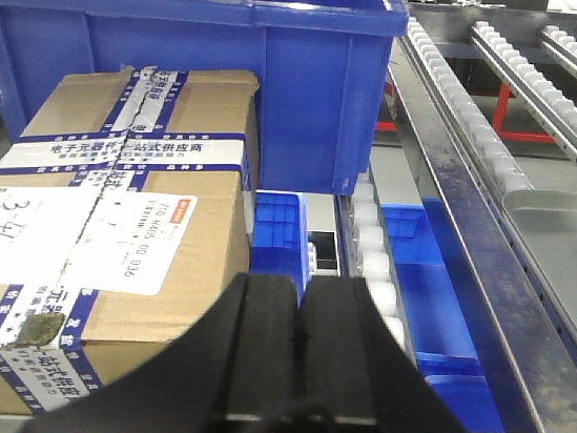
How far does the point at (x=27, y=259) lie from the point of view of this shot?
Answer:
24.7 cm.
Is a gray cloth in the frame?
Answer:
No.
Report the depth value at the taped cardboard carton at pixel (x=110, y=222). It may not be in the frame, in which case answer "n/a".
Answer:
27.2 cm.
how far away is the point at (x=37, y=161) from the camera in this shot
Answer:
31.9 cm.
